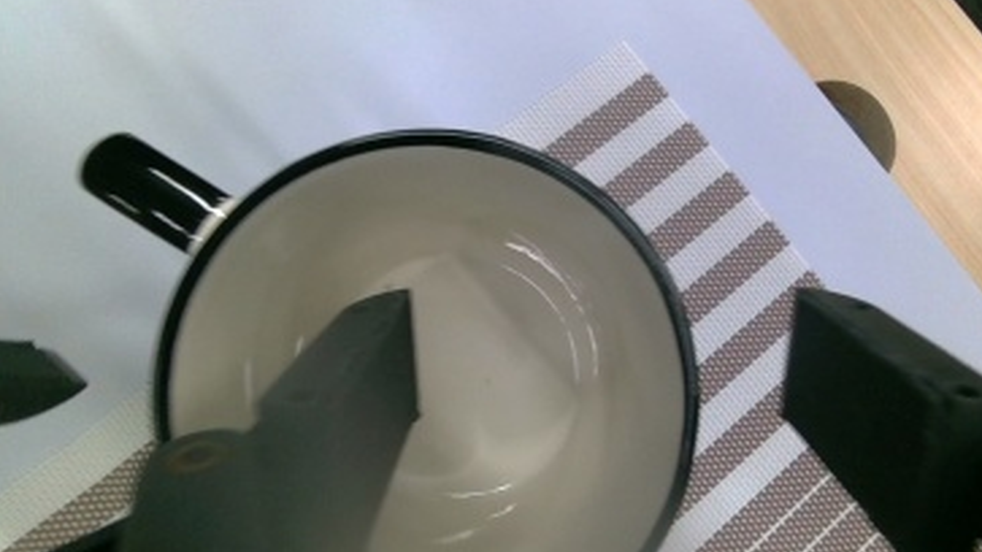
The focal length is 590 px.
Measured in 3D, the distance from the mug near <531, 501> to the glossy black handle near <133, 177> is five inches.
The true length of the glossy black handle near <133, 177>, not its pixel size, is one inch.
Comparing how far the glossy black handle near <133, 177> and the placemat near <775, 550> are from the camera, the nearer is the glossy black handle.
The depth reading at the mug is seven inches.
